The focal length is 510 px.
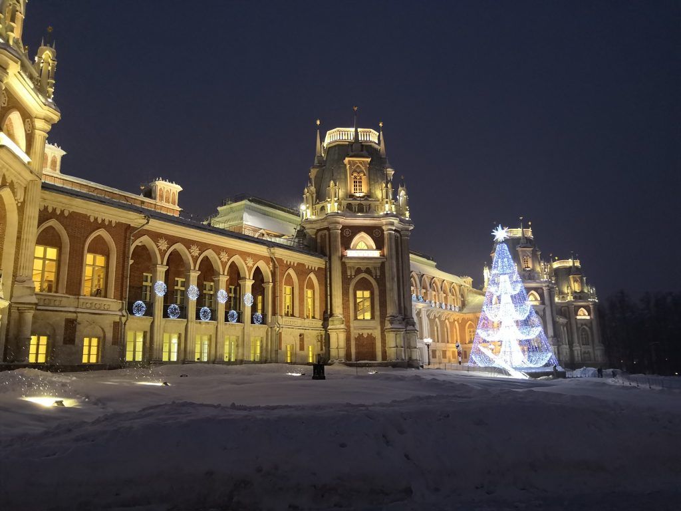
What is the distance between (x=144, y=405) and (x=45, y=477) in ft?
21.5

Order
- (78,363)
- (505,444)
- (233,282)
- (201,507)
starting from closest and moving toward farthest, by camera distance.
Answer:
1. (201,507)
2. (505,444)
3. (78,363)
4. (233,282)

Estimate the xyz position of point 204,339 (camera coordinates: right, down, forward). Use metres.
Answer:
(-7.85, 4.86, 29.36)

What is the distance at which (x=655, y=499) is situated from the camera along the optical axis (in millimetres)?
8273

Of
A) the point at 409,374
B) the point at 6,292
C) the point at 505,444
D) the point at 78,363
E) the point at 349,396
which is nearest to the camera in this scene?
the point at 505,444

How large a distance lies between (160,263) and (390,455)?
2126 centimetres

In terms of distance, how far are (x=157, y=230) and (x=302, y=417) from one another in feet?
65.5

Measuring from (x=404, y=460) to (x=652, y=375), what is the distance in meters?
65.1

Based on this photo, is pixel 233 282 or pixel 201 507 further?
pixel 233 282

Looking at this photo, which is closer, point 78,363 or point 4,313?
point 4,313

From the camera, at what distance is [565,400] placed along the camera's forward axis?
14406 millimetres

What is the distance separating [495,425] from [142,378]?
15404 mm

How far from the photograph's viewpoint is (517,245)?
7131 centimetres

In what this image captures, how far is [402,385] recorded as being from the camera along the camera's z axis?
20125mm

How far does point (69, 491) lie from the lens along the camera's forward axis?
693 cm

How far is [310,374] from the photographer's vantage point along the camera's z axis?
89.1 feet

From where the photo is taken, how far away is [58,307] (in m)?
22.2

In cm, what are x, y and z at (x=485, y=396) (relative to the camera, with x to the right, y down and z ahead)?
(448, 433, 1566)

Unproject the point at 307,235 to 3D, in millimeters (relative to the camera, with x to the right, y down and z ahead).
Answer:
(-2578, -1536, 39812)

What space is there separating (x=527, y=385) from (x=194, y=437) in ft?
68.9

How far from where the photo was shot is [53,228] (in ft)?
74.7

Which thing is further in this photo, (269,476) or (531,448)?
(531,448)

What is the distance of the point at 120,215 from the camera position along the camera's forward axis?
82.9ft
